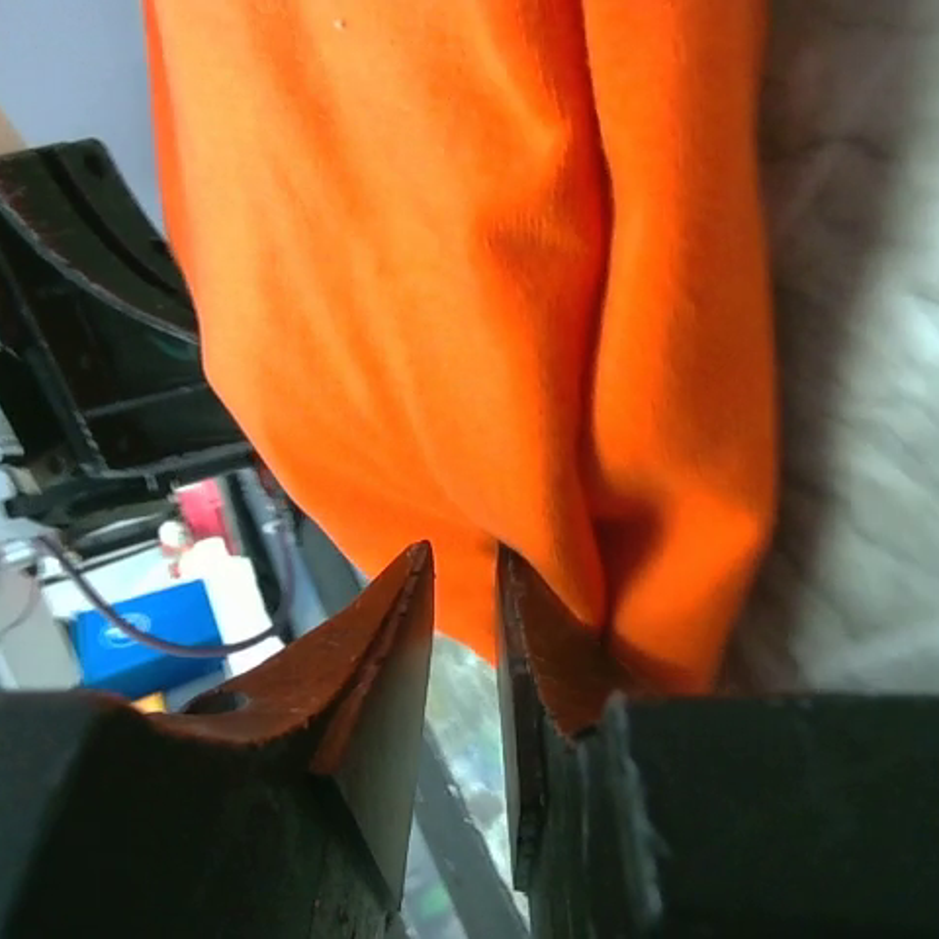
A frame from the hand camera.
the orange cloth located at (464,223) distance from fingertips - 2.9 inches
